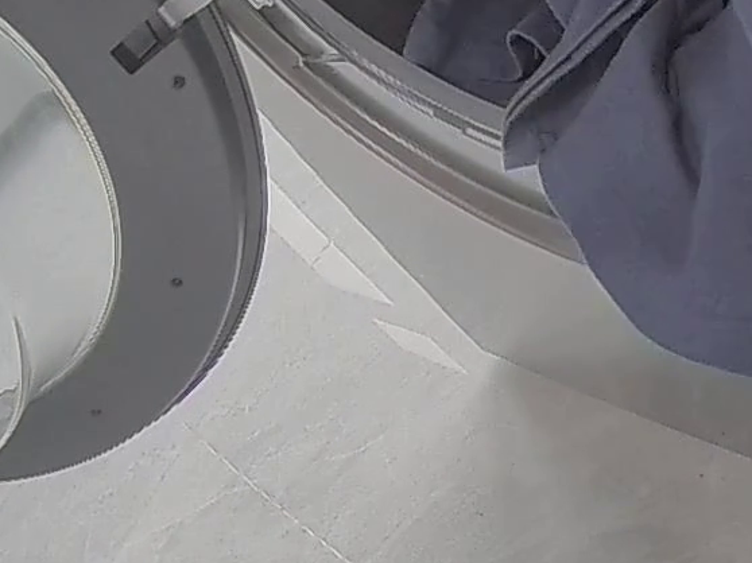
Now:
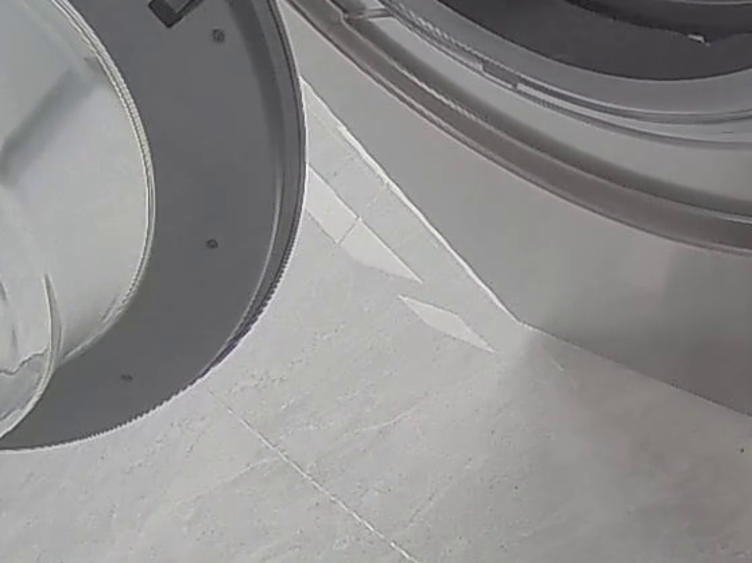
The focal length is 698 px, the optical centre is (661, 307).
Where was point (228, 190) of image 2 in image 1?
[191, 230]
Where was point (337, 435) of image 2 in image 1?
[306, 464]
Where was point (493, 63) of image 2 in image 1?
[444, 108]
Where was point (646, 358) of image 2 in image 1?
[606, 386]
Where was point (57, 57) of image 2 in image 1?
[14, 93]
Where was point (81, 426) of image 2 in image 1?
[53, 459]
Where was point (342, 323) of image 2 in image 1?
[311, 352]
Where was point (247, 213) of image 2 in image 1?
[210, 251]
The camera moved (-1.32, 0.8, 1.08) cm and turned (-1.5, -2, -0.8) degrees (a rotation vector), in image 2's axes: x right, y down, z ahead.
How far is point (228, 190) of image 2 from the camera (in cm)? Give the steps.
In image 1: (191, 230)
Lens distortion: too large to triangulate
Depth by eye ≈ 34.7 cm
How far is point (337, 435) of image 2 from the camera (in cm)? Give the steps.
In image 1: (306, 464)
Lens distortion: too large to triangulate
Depth by eye ≈ 69.3 cm
